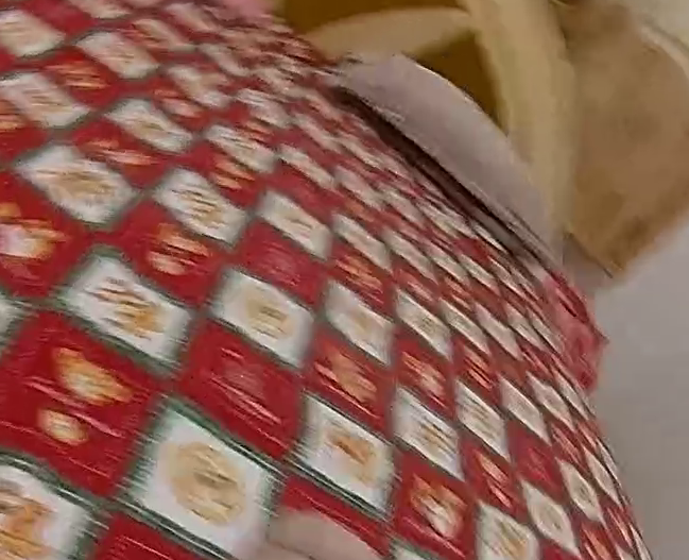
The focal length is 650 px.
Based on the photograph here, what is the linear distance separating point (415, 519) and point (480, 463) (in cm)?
15.6

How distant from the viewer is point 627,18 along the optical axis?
141.0 cm

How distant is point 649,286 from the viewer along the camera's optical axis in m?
1.745

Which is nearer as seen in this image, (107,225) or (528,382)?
(107,225)

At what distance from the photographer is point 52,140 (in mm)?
476

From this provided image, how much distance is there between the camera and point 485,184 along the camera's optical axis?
4.178ft

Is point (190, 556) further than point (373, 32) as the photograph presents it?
No

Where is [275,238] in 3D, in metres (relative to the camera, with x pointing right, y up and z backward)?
(-0.066, 0.041, -0.622)

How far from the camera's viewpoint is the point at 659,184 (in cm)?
156.2

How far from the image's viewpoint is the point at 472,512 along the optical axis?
1.694 feet

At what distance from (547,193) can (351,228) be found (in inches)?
37.84

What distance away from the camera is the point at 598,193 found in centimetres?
160.3

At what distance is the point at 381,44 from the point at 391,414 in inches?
45.74

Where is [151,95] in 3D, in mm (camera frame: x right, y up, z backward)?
(-209, 205, -662)

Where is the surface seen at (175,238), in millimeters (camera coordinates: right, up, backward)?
(-133, 35, -500)

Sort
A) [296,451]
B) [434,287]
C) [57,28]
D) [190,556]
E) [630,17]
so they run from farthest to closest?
[630,17] > [434,287] > [57,28] > [296,451] > [190,556]

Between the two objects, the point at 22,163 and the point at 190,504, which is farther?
the point at 22,163

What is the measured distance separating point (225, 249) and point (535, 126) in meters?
1.187

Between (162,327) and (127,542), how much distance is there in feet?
0.539

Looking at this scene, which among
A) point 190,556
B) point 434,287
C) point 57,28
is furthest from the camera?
point 434,287

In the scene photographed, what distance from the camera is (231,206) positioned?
607 millimetres

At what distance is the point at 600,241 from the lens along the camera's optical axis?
1648mm

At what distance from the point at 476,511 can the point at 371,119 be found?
90.9cm
